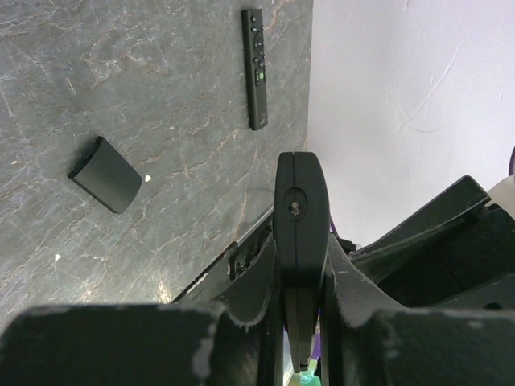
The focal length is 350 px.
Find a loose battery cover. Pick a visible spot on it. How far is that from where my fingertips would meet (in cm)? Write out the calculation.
Where the fingertips would meet: at (303, 239), depth ≈ 14.9 cm
Loose battery cover: at (105, 164), depth ≈ 26.2 cm
Forward = object depth − fingertip depth = 26.2 − 14.9 = 11.3 cm
Right of the fingertips ≈ -15.2 cm
Down from the fingertips ≈ -4.1 cm
Total distance = √(forward² + right² + down²) = √(11.3² + (-15.2)² + (-4.1)²) = 19.4 cm
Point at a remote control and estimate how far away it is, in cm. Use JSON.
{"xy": [257, 87], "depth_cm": 46.2}
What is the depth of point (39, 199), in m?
0.224
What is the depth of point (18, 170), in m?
0.209
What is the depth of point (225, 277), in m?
0.491
